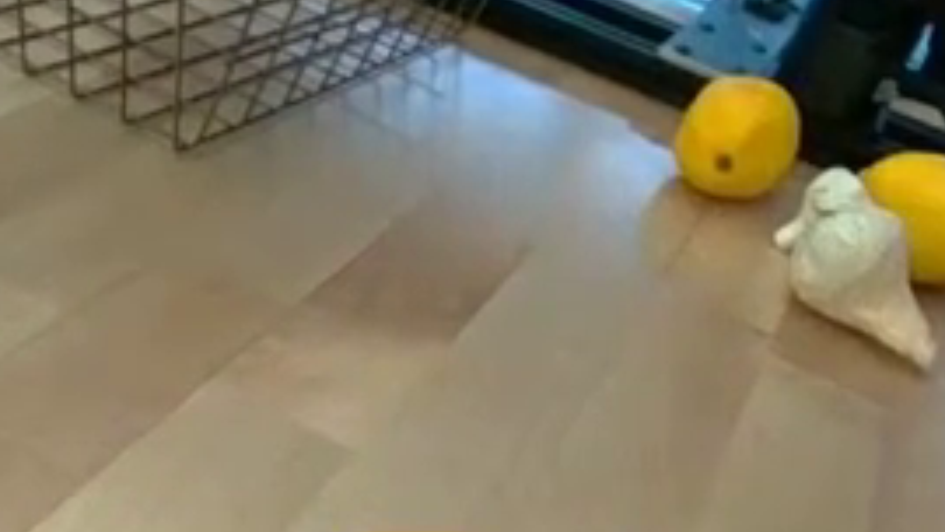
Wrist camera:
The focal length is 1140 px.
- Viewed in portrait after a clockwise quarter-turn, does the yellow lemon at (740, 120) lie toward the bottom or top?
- Bottom.
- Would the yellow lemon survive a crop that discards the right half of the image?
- No.
